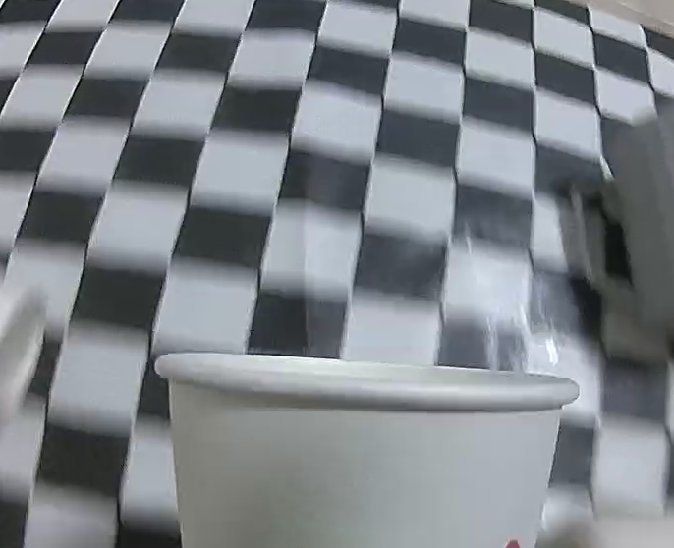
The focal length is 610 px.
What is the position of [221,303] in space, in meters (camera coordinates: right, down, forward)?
(-0.055, 0.014, 0.288)

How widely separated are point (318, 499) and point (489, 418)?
24 millimetres

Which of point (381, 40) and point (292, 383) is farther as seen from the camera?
point (381, 40)

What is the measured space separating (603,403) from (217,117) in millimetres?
258

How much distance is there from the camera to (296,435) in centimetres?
7.3

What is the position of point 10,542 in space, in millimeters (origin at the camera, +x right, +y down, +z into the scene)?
(-158, 119, 236)

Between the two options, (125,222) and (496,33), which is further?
(496,33)

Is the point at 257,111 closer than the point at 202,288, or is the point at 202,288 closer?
the point at 202,288

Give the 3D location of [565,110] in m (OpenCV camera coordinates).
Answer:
(0.141, -0.108, 0.354)

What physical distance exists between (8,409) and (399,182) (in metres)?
0.23

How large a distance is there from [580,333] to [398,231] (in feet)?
0.36

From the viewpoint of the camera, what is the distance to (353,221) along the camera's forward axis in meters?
0.31

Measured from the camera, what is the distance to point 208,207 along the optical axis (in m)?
0.31

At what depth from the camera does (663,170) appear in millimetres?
265

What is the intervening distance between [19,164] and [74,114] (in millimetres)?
43

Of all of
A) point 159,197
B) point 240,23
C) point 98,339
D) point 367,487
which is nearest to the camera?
point 367,487

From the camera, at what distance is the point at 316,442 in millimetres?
72

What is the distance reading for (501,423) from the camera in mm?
76

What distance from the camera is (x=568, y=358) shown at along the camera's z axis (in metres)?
0.29

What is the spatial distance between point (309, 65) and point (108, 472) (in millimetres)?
250

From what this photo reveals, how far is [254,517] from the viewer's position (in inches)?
2.99

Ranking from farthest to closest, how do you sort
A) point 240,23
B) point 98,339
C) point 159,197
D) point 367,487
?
point 240,23
point 159,197
point 98,339
point 367,487

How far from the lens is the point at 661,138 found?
10.53 inches
